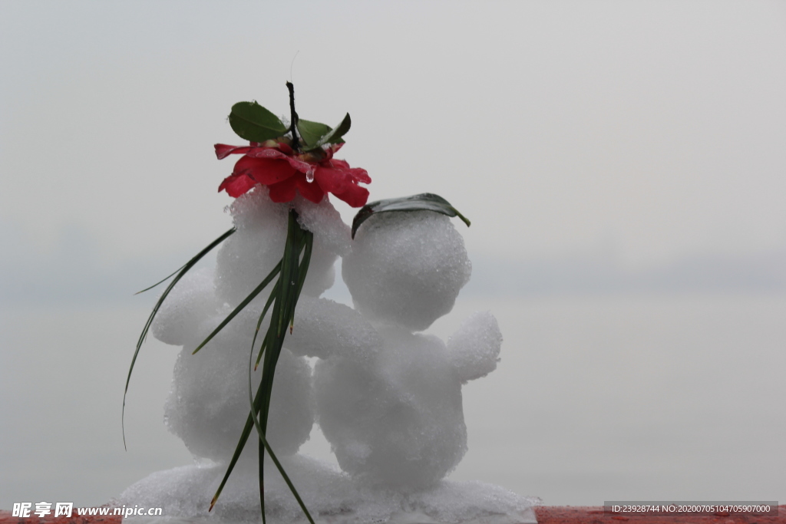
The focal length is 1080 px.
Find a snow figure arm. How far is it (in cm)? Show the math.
Pixel: (331, 331)
Edge pixels: (295, 323), (381, 342)
Size in pixels = sqrt((381 - 295)**2 + (342 - 323)**2) = 88 px
Actual size ~ 4.8 cm
Distance = focal length * actual size / size in pixels = 1080 * 4.8 / 88 = 58.9 cm
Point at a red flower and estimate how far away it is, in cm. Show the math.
Pixel: (294, 173)
Edge pixels: (219, 159), (369, 182)
Size in pixels = sqrt((369 - 219)**2 + (182 - 159)**2) = 152 px
Actual size ~ 8.3 cm
Distance = focal length * actual size / size in pixels = 1080 * 8.3 / 152 = 59.0 cm
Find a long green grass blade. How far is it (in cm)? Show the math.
Pixel: (155, 311)
Edge pixels: (123, 446), (232, 228)
Size in pixels = sqrt((232 - 123)**2 + (446 - 228)**2) = 244 px
Actual size ~ 13.7 cm
Distance = focal length * actual size / size in pixels = 1080 * 13.7 / 244 = 60.6 cm
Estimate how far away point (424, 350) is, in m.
0.61
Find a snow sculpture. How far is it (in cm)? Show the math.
Pixel: (394, 361)
Edge pixels: (389, 484), (405, 213)
Size in pixels = sqrt((405 - 389)**2 + (484 - 213)**2) = 271 px
Actual size ~ 15.2 cm
Distance = focal length * actual size / size in pixels = 1080 * 15.2 / 271 = 60.6 cm
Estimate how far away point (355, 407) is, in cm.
60.1
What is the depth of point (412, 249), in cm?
59.4
